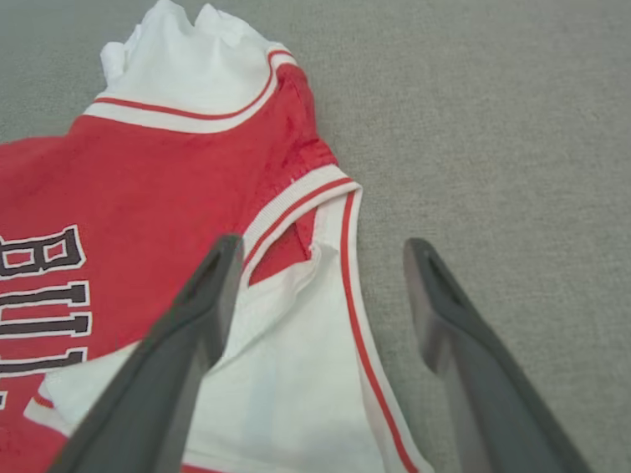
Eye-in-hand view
Input: Looking from the camera, how much further away is point x=595, y=5 than point x=590, y=399, in inches?
Output: 3.6 inches.
Input: Looking from the camera, how much further away is point x=571, y=212 than point x=628, y=393, in inches?
Output: 1.3 inches.
Input: Looking from the camera, how much further away is the garment at x=128, y=180 than point x=341, y=307, in inches?
Output: 2.0 inches.
Input: Need depth of point x=310, y=185 from the camera. In inches, please.
Output: 8.0 inches.
Input: Find the distance between point x=43, y=283 and the camera. In inches, please.
Output: 8.5 inches.
Input: If you stretched a string from the garment at x=128, y=180 straight to point x=628, y=393, how long would it be, in inches?
Output: 10.2 inches.
Input: From point x=341, y=307, how far is point x=571, y=212, in inches?
Output: 4.8 inches.
